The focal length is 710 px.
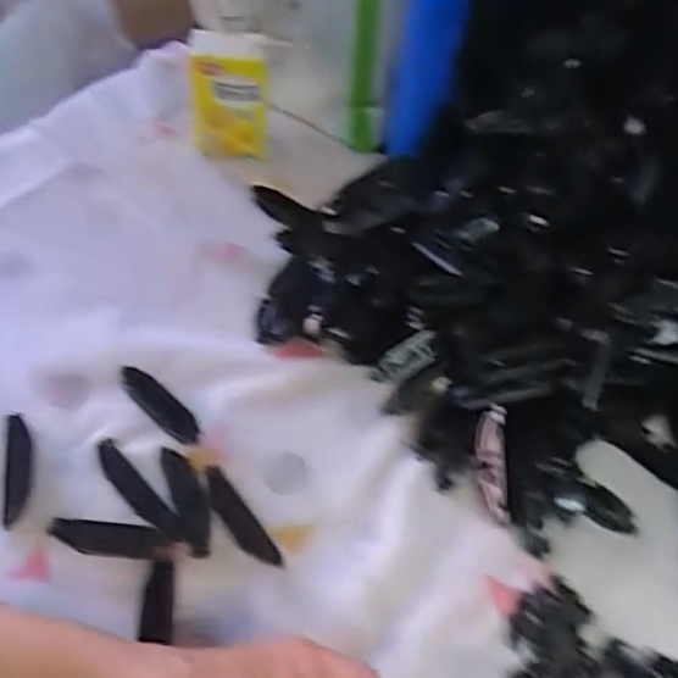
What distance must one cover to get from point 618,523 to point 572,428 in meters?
0.07

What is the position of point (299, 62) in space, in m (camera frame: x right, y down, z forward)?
(-0.034, -0.240, 0.615)

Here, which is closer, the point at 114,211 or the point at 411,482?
the point at 411,482

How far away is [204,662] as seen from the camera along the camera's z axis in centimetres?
35.0

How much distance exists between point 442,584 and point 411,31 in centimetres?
38.5

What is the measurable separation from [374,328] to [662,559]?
0.827ft

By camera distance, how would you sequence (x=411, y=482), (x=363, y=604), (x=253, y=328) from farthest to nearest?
(x=253, y=328) > (x=411, y=482) > (x=363, y=604)

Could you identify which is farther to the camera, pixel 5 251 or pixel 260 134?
pixel 260 134

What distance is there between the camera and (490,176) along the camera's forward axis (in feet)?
1.90

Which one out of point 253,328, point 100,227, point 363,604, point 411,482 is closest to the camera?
point 363,604

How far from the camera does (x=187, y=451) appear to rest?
0.48 meters

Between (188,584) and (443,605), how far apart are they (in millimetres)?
159

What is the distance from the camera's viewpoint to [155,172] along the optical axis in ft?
2.24

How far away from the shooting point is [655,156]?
0.51 m

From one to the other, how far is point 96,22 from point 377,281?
75.1 cm

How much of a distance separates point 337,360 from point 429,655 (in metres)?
0.22

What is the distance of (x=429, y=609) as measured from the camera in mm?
444

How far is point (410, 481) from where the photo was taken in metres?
0.49

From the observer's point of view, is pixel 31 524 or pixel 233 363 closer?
pixel 31 524

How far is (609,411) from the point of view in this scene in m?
0.51

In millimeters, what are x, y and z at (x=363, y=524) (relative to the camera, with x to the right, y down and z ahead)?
(17, 124, 472)

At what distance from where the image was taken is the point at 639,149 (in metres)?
0.52

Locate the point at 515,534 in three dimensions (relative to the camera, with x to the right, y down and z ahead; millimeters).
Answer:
(117, 130, 472)
